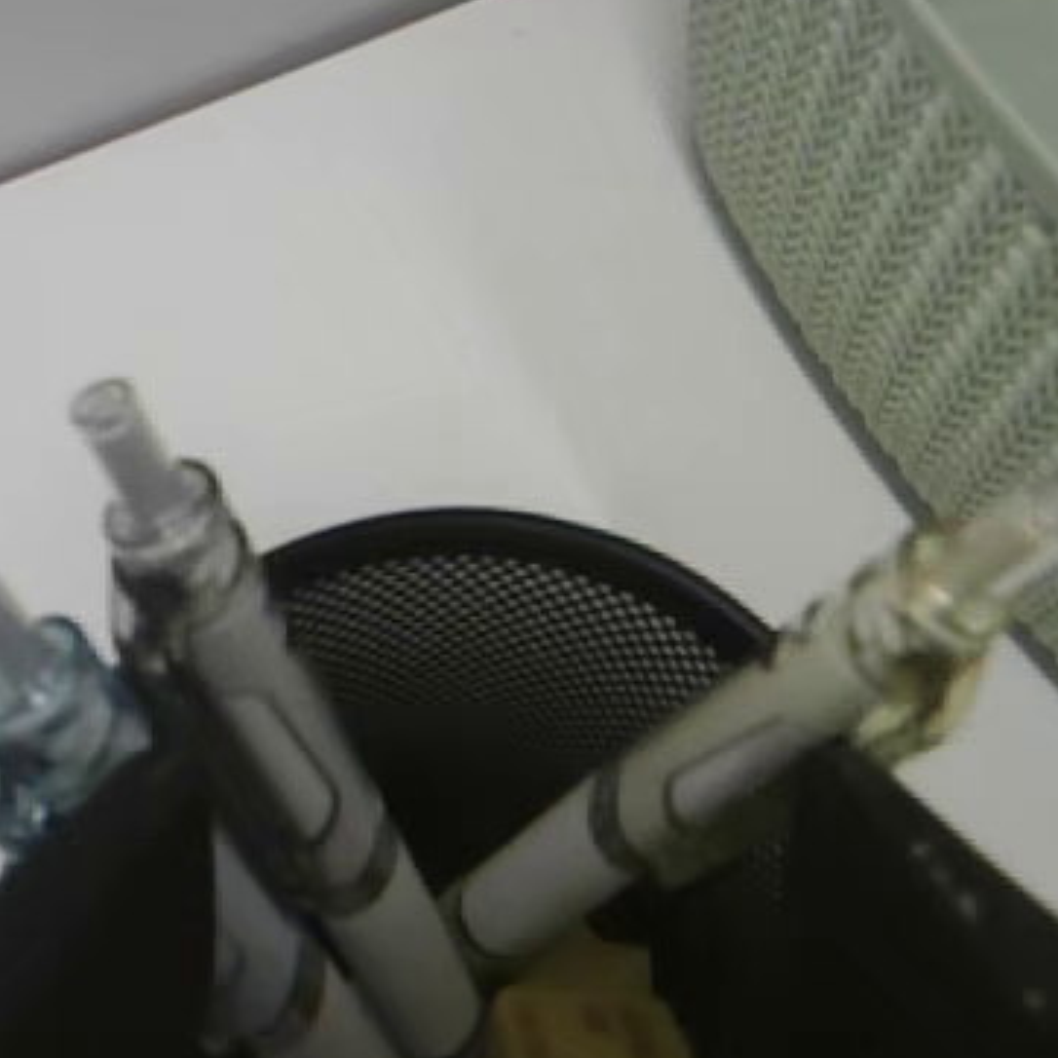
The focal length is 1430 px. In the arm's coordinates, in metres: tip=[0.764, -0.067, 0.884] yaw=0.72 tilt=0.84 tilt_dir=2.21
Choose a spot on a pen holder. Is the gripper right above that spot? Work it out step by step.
Pen holder: pixel (521, 664)
Where the gripper would land: (457, 959)
Error right in the image ≈ 0.006 m
Error up in the image ≈ 0.031 m
Image right, in the arm's axes = (cos(yaw), sin(yaw)) = (cos(0.72), sin(0.72)) = (0.752, 0.659)
Image up, in the arm's axes = (-sin(yaw), cos(yaw)) = (-0.659, 0.752)
Move = error right · image right + error up · image up = 0.006 · (0.752, 0.659) + 0.031 · (-0.659, 0.752) = (-0.016, 0.027) m
New position = tip + move = (0.764, -0.067) + (-0.016, 0.027) = (0.748, -0.040) m
Distance to move = √((-0.016)² + 0.027²) = 0.031 m
Lined up (within 0.02 m)? 0.031 ≥ 0.02, so no
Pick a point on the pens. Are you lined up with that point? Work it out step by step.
Pens: pixel (302, 813)
Where the gripper would land: (457, 959)
Error right in the image ≈ -0.017 m
Error up in the image ≈ 0.010 m
Image right, in the arm's axes = (cos(yaw), sin(yaw)) = (cos(0.72), sin(0.72)) = (0.752, 0.659)
Image up, in the arm's axes = (-sin(yaw), cos(yaw)) = (-0.659, 0.752)
Move = error right · image right + error up · image up = -0.017 · (0.752, 0.659) + 0.010 · (-0.659, 0.752) = (-0.019, -0.004) m
New position = tip + move = (0.764, -0.067) + (-0.019, -0.004) = (0.745, -0.071) m
Distance to move = √((-0.019)² + (-0.004)²) = 0.019 m
Lined up (within 0.02 m)? 0.019 < 0.02, so yes
